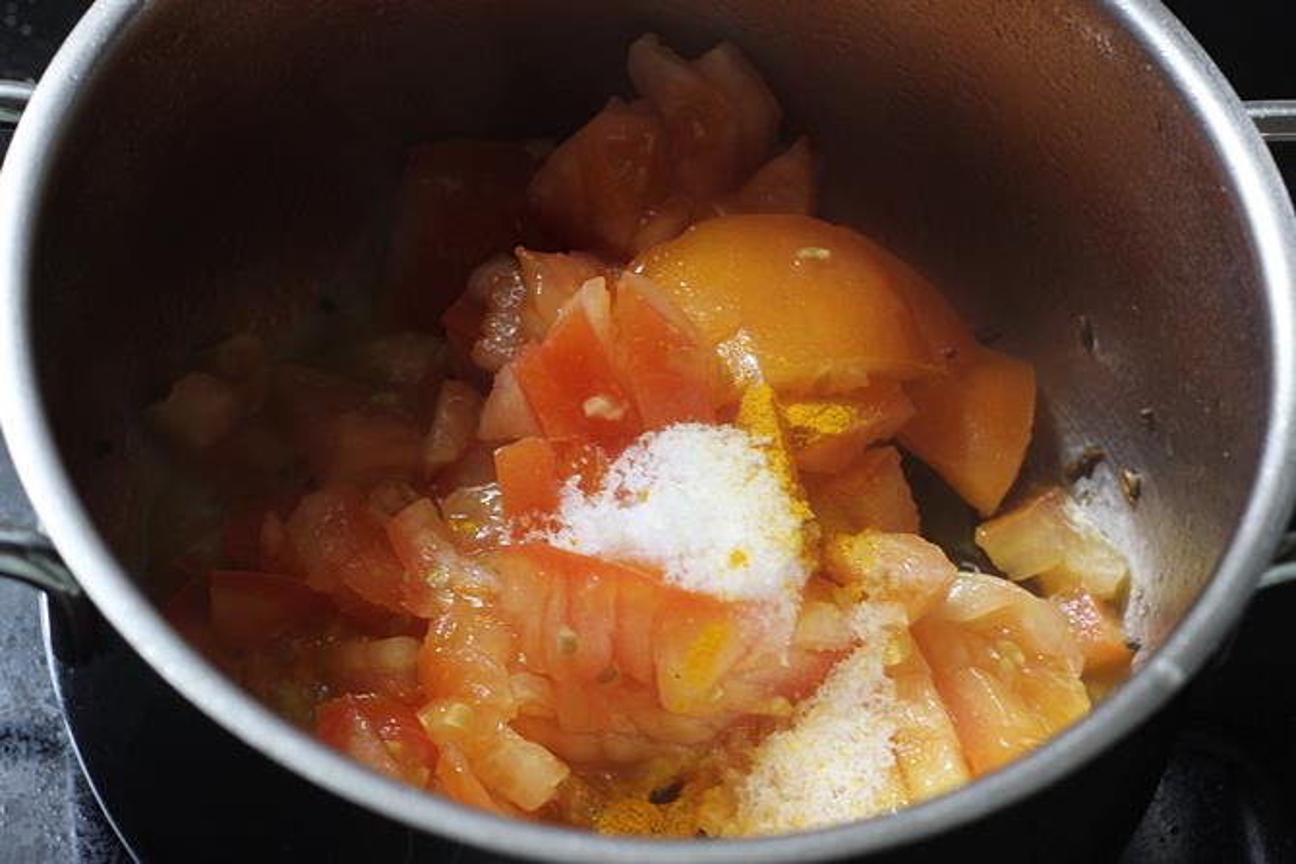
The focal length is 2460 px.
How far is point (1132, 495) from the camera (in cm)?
37.9
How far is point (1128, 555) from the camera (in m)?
0.378
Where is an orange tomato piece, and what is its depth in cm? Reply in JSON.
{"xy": [794, 300], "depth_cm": 37.3}
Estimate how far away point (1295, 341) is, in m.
0.325
